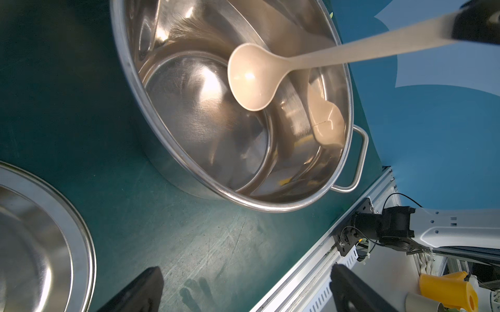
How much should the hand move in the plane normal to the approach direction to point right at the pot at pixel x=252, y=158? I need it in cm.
right by 1; down by 6
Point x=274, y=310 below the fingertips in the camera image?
yes
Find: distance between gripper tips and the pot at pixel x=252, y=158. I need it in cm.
25
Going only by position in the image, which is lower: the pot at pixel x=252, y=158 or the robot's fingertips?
the robot's fingertips
